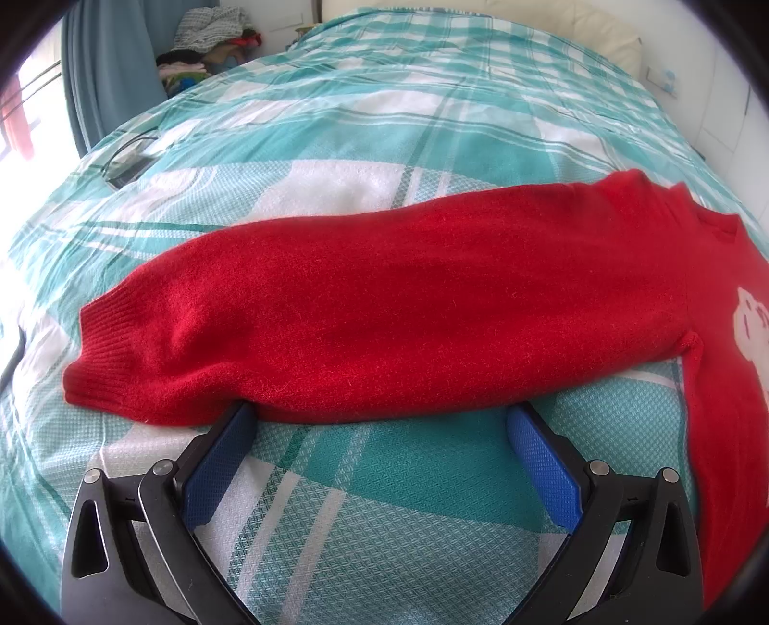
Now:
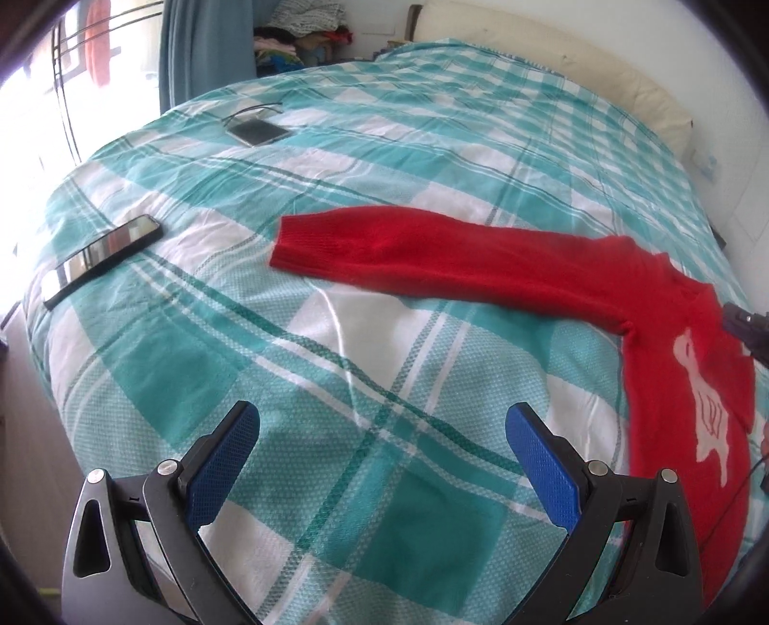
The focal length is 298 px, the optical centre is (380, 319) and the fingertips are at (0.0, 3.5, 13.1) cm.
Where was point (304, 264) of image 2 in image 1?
[94, 394]
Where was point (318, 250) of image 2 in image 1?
[112, 361]
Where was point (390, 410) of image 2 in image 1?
out of view
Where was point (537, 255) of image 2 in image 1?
[504, 240]
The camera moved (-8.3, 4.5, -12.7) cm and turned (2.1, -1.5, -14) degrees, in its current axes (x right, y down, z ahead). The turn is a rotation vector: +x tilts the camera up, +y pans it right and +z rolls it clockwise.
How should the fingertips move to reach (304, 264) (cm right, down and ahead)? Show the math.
Same point in image 1: (94, 394)
Lens distortion: too large to triangulate
Depth by eye ≈ 21.8 cm
Right of the camera ≈ -5.8 cm
Down from the camera ≈ -4.2 cm
From the fingertips = (right, down, depth) - fingertips = (-5.8, -4.2, 21.8) - (0.0, 3.5, 13.1) = (-5.8, -7.7, 8.7) cm
Between the fingers? no
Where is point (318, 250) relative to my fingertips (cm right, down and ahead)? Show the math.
Same point in image 1: (112, 361)
Lens distortion: too large to triangulate
Depth by eye ≈ 23.0 cm
Right of the camera ≈ -5.0 cm
Down from the camera ≈ -5.5 cm
From the fingertips = (right, down, depth) - fingertips = (-5.0, -5.5, 23.0) - (0.0, 3.5, 13.1) = (-5.0, -9.0, 9.9) cm
Between the fingers? no
